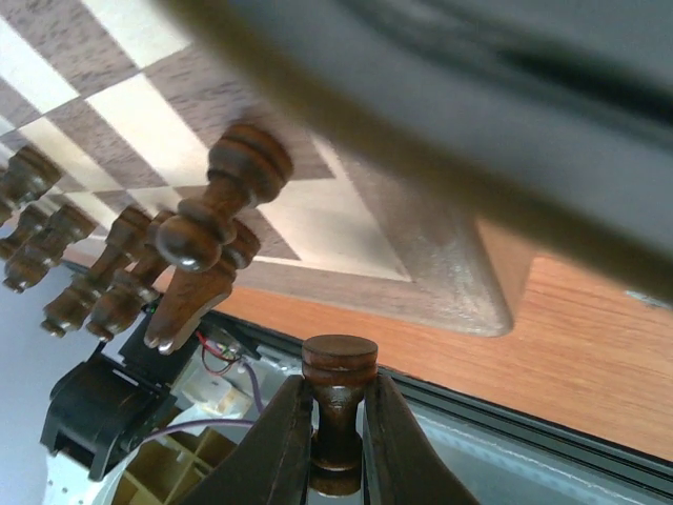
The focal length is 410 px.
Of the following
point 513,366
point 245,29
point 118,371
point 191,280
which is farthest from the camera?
point 118,371

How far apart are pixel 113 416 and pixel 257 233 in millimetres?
325

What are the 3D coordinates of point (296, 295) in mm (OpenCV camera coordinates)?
(-14, 15, 141)

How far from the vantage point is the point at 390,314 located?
0.383ft

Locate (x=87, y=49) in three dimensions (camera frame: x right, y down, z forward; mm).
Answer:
(-49, -40, 81)

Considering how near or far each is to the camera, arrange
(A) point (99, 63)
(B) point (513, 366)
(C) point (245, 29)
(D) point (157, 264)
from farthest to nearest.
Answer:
1. (B) point (513, 366)
2. (D) point (157, 264)
3. (A) point (99, 63)
4. (C) point (245, 29)

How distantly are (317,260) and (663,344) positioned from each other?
0.319 feet

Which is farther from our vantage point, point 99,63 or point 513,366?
point 513,366

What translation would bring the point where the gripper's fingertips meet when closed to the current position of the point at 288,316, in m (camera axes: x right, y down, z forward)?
(-0.031, 0.008, 0.159)

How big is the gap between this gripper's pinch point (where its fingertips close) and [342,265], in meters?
0.03

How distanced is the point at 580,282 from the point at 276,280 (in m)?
0.09

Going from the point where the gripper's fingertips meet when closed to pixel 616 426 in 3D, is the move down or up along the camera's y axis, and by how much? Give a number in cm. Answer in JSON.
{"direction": "down", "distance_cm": 3.9}

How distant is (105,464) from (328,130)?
0.40 metres

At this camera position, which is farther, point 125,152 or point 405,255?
point 125,152

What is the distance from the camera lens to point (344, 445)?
0.08 m

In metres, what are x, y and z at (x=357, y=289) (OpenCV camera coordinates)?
(0.006, 0.011, 0.114)

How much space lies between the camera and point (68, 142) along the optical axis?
0.12 m

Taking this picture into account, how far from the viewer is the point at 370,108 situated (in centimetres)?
6.0

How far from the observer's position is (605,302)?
109mm

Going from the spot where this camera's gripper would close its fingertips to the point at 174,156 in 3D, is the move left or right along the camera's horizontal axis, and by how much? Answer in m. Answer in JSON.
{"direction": "left", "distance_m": 0.041}

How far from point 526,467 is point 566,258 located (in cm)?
24.6

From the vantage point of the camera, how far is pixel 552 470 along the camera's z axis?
0.26 meters

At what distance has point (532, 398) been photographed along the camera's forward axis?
0.18 metres

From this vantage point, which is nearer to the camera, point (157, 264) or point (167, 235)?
point (167, 235)

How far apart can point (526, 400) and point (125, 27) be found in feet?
0.66

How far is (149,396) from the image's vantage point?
0.37 metres

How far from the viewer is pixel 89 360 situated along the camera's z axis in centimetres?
38.0
